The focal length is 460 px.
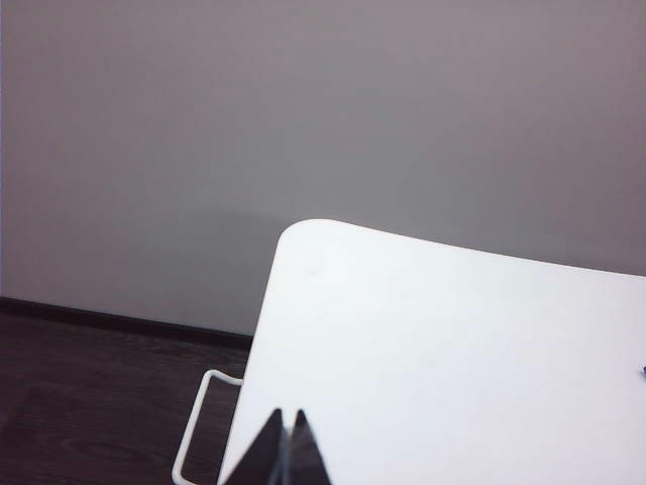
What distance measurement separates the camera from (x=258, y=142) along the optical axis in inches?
31.78

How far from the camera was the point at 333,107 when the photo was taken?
2.458ft

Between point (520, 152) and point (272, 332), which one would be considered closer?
point (272, 332)

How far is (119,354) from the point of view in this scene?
1.15 metres

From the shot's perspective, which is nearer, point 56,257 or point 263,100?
point 263,100

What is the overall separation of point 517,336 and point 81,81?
2.561 ft

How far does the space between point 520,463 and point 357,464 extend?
10.9 cm

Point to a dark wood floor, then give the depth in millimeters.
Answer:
[91,404], 1044 millimeters

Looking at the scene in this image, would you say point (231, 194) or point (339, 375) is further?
point (231, 194)

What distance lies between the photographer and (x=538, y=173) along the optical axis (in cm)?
78.5

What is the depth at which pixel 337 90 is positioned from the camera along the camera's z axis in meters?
0.73

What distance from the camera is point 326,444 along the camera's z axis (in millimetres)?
296

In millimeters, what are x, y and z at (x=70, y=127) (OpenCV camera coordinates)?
(-478, -212, 842)

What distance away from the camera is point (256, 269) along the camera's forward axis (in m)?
1.00

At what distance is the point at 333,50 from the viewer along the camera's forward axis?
691 mm

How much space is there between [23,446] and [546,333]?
3.452ft

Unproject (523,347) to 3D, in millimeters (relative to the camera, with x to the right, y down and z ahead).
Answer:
(160, 86, 385)

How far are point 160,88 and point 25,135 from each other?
1.041ft
